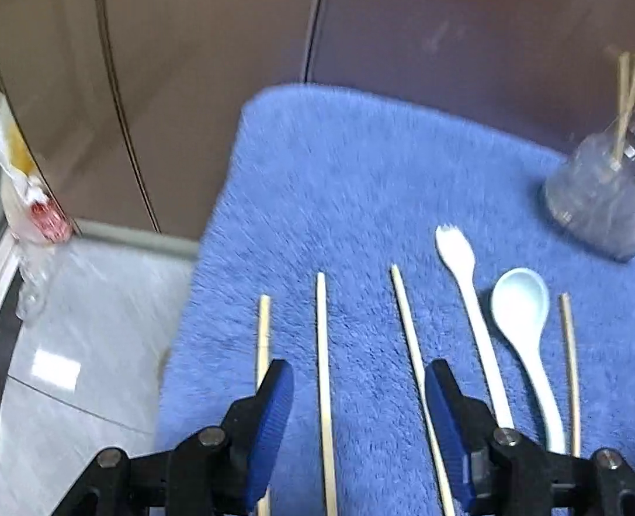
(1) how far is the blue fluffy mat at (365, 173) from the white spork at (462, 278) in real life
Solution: about 0.116 meters
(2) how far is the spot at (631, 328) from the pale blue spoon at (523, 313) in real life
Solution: about 0.159 meters
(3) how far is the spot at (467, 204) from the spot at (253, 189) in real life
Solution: about 0.179 meters
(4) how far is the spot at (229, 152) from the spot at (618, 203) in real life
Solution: about 0.461 meters
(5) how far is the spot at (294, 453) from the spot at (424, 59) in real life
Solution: about 0.359 meters
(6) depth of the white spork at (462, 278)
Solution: about 0.245 meters
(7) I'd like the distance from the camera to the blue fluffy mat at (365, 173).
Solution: about 0.290 meters
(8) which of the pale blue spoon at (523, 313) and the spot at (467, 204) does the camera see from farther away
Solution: the spot at (467, 204)
